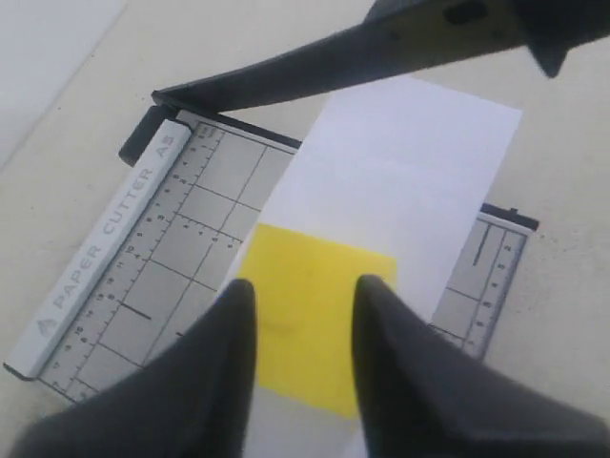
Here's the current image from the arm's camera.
> What is the Euclidean distance between the paper at (381, 162) and the spot at (363, 159)?
0.4 inches
> In this picture, how far from the camera is the spot at (61, 30)?
14.4 inches
> From the camera, how far is the spot at (466, 64)?
13.1 inches
